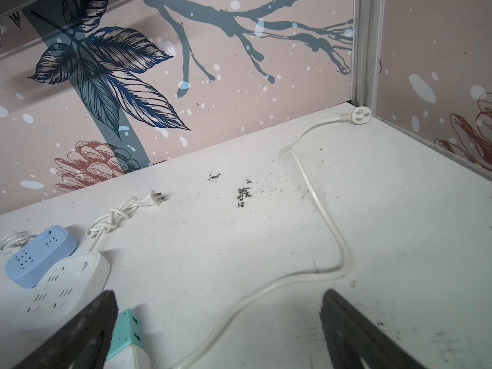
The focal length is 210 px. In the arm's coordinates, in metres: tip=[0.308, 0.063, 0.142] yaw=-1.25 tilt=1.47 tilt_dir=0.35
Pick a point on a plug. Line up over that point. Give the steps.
Plug: at (153, 199)
Going straight down, the gripper lands: below the image
Error right in the image ≈ -0.160 m
Error up in the image ≈ 0.264 m
Image right, in the arm's axes = (cos(yaw), sin(yaw)) = (cos(-1.25), sin(-1.25)) = (0.315, -0.949)
Image up, in the arm's axes = (-sin(yaw), cos(yaw)) = (0.949, 0.315)
Move = error right · image right + error up · image up = -0.160 · (0.315, -0.949) + 0.264 · (0.949, 0.315) = (0.200, 0.235) m
Goal = tip + move = (0.308, 0.063) + (0.200, 0.235) = (0.508, 0.298) m
Distance to move = √(0.200² + 0.235²) = 0.309 m
Lined up before moving (within 0.02 m)? 0.309 ≥ 0.02, so no
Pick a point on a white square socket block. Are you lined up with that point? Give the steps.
White square socket block: at (71, 285)
Going straight down, the gripper lands: below the image
Error right in the image ≈ -0.237 m
Error up in the image ≈ 0.112 m
Image right, in the arm's axes = (cos(yaw), sin(yaw)) = (cos(-1.25), sin(-1.25)) = (0.315, -0.949)
Image up, in the arm's axes = (-sin(yaw), cos(yaw)) = (0.949, 0.315)
Move = error right · image right + error up · image up = -0.237 · (0.315, -0.949) + 0.112 · (0.949, 0.315) = (0.032, 0.260) m
Goal = tip + move = (0.308, 0.063) + (0.032, 0.260) = (0.340, 0.323) m
Distance to move = √(0.032² + 0.260²) = 0.262 m
Lined up (within 0.02 m)? 0.262 ≥ 0.02, so no
